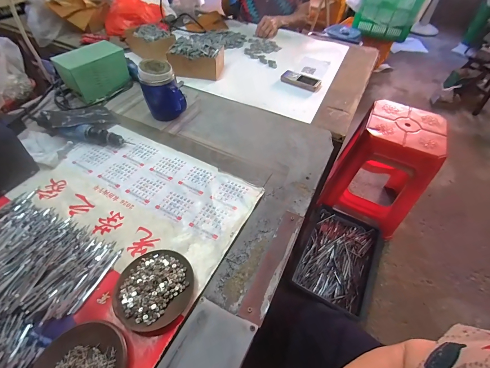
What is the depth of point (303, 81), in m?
0.776
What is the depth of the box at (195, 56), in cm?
77.5
